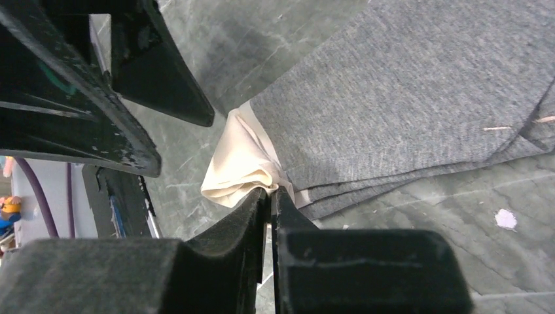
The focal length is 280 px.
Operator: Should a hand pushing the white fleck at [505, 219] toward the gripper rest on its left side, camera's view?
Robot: no
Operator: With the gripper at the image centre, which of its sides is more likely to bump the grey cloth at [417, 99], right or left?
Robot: right
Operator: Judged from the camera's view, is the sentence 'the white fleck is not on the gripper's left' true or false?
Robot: true
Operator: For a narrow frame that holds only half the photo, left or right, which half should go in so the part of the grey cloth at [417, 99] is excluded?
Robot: left
